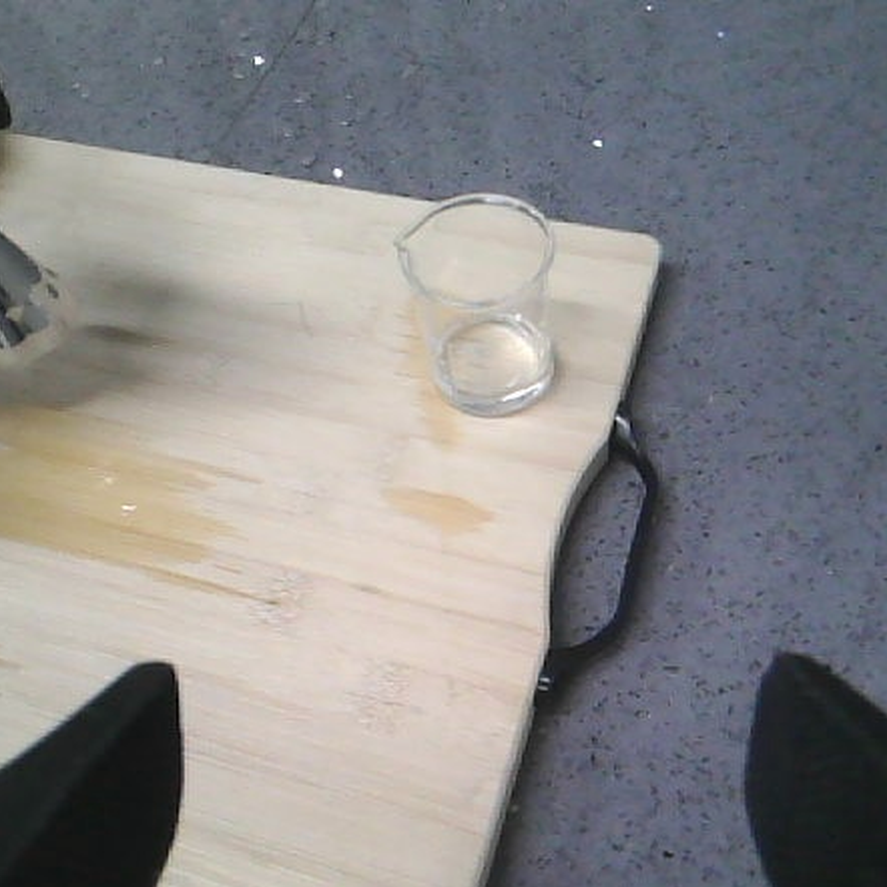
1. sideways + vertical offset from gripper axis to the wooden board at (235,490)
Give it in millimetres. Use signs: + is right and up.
-80, -55
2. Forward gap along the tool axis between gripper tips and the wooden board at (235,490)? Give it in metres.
0.208
